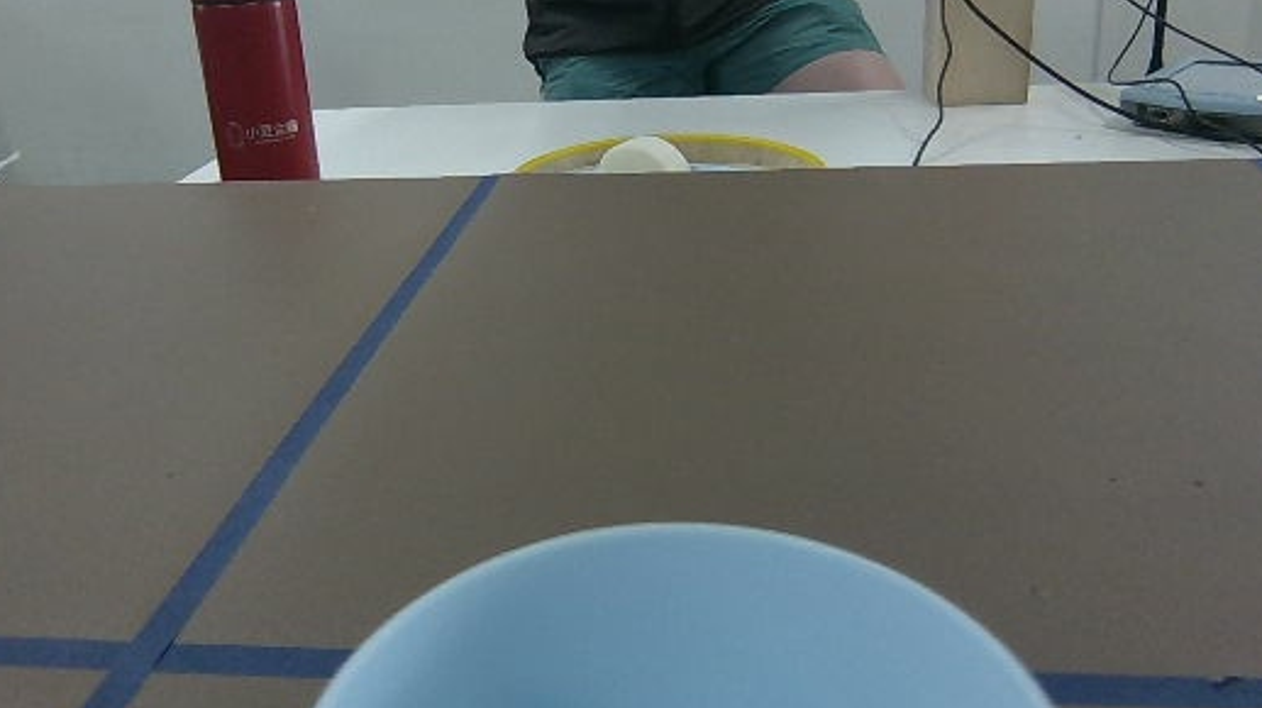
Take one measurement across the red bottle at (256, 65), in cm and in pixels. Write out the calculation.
True span ≈ 6.2 cm
Edges: (203, 74), (302, 59)
Span in pixels = √((302 - 203)² + (74 - 59)²) = 100 px
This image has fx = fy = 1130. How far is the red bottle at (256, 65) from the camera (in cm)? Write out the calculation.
Distance from the camera = focal length × true span / span in pixels = 1130 × 6.2 / 100 = 70.1 cm
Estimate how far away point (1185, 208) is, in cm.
51.4
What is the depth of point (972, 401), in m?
0.356
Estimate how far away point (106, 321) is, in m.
0.469
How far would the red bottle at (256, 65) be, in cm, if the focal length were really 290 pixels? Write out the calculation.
Distance from the camera = focal length × true span / span in pixels = 290 × 6.2 / 100 = 18.0 cm
